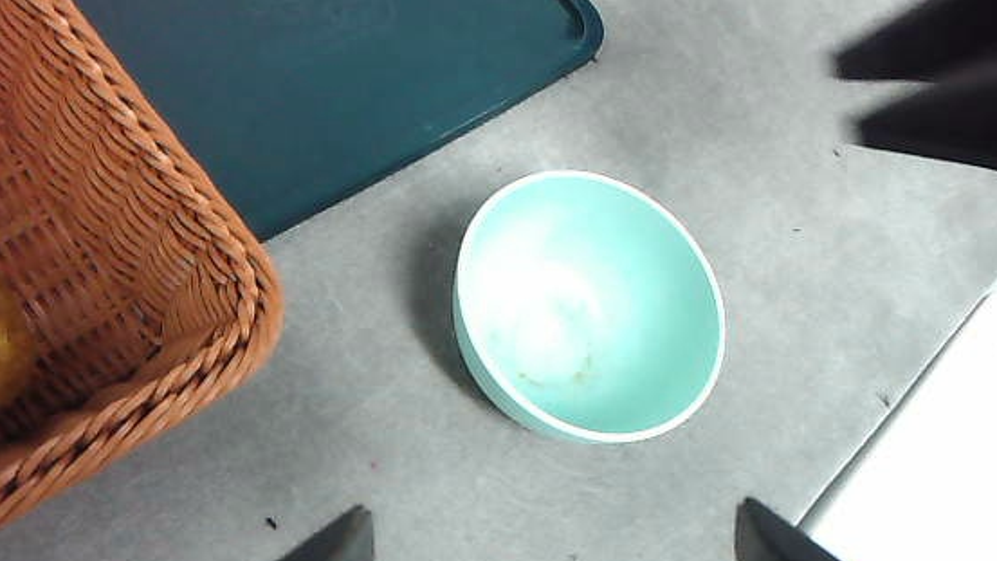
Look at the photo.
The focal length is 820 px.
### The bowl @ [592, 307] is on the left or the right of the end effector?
right

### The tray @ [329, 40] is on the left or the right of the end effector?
left

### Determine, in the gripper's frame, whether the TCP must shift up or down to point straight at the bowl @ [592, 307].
down

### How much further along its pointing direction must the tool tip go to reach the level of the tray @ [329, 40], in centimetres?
31.4 centimetres

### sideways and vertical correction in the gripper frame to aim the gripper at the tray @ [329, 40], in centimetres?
left by 11.1 centimetres; up by 6.3 centimetres

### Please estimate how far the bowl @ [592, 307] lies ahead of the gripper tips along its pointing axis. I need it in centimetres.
27.5 centimetres

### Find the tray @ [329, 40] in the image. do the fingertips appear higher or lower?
lower

